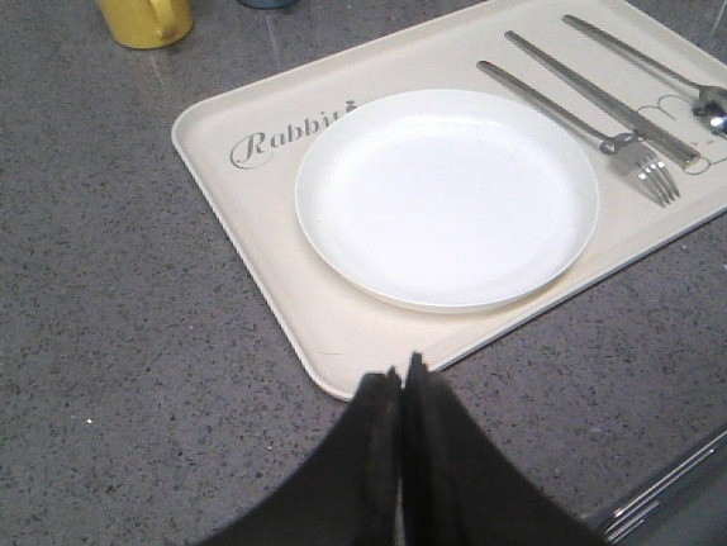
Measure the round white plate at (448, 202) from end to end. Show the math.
Physical span ~ 18.1 cm
Opposite edges: (295, 200), (597, 200)
Span in pixels = 597 - 295 = 302 px
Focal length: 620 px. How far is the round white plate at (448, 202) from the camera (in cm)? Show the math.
Distance = focal length * physical span / span in pixels = 620 * 18.1 / 302 = 37.2 cm
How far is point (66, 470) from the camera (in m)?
0.295
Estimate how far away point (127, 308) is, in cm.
35.1
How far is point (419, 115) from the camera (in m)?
0.432
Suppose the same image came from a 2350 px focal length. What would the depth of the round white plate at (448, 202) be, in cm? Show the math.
Distance = focal length * physical span / span in pixels = 2350 * 18.1 / 302 = 140.8 cm
